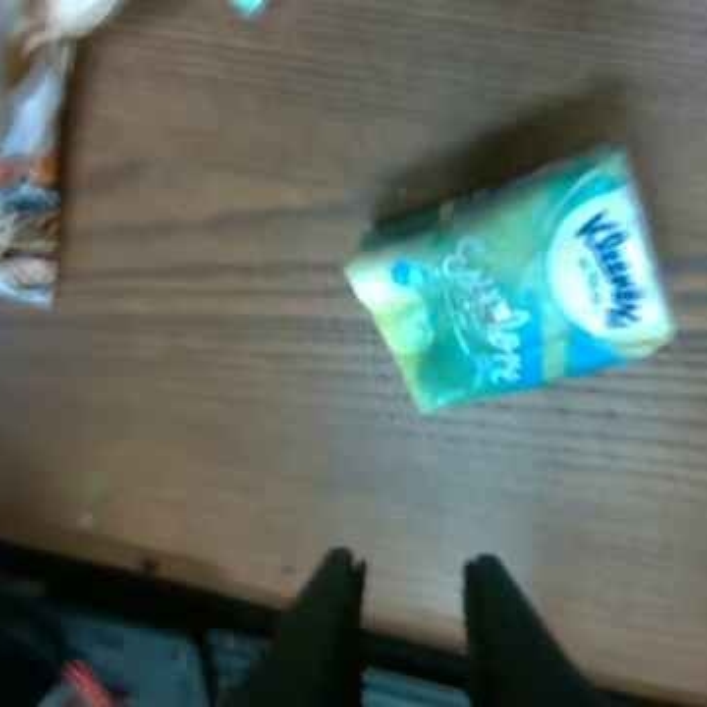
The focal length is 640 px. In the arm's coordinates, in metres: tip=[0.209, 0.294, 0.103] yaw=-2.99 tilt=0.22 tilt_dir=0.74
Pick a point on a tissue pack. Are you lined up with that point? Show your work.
Tissue pack: pixel (511, 305)
Going straight down, the gripper lands at: (491, 325)
Error right in the image ~ 0.005 m
Error up in the image ~ 0.006 m
Image right, in the arm's axes = (cos(yaw), sin(yaw)) = (cos(-2.99), sin(-2.99)) = (-0.989, -0.151)
Image up, in the arm's axes = (-sin(yaw), cos(yaw)) = (0.151, -0.989)
Move = error right * image right + error up * image up = 0.005 * (-0.989, -0.151) + 0.006 * (0.151, -0.989) = (-0.004, -0.007) m
Target = tip + move = (0.209, 0.294) + (-0.004, -0.007) = (0.205, 0.287) m
Distance to move = sqrt((-0.004)**2 + (-0.007)**2) = 0.008 m
Lined up (within 0.02 m)? 0.008 < 0.02, so yes
